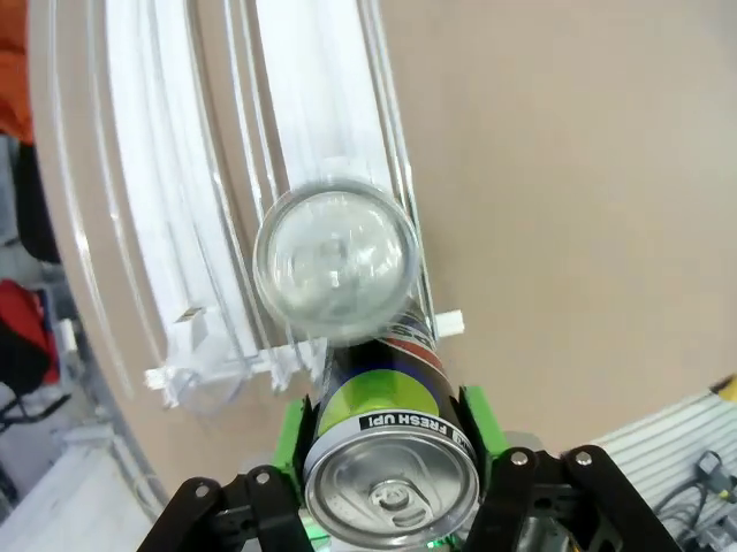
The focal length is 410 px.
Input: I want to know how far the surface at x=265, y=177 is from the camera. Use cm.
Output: 26.2 centimetres
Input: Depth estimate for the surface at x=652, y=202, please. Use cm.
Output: 28.3 centimetres
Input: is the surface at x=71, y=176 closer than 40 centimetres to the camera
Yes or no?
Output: yes
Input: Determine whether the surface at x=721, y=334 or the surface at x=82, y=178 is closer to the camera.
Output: the surface at x=82, y=178
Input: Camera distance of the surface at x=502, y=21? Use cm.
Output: 23.9 centimetres
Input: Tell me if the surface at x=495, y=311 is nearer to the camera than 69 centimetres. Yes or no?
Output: yes
